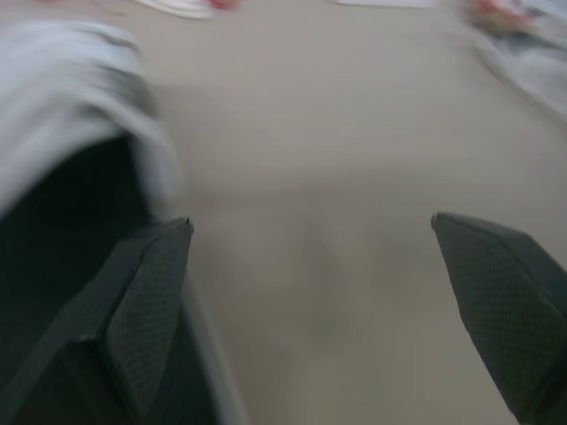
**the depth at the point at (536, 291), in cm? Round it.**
Estimated at 6 cm.

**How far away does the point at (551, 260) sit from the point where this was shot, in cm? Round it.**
Roughly 7 cm from the viewpoint.

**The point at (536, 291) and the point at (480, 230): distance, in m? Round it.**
Around 0.02 m, point to point.

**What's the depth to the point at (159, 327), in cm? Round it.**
7 cm, roughly.

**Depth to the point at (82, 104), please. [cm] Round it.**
Looks like 11 cm.

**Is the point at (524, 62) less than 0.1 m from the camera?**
no

